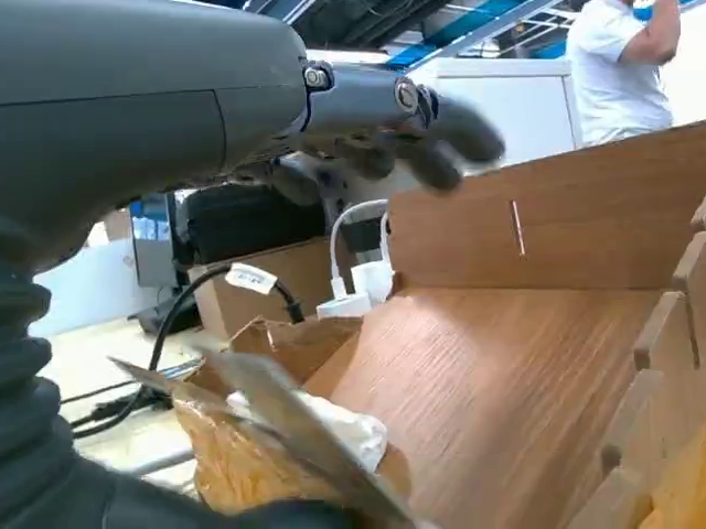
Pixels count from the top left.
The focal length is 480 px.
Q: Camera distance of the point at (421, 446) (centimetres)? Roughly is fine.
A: ~19 cm
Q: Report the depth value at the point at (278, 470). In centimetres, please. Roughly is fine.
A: ~17 cm
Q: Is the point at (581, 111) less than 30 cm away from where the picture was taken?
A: nope
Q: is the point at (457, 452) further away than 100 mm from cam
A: yep
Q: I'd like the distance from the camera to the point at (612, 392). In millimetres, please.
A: ~162 mm
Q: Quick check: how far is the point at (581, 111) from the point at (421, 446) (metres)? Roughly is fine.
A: ~0.44 m
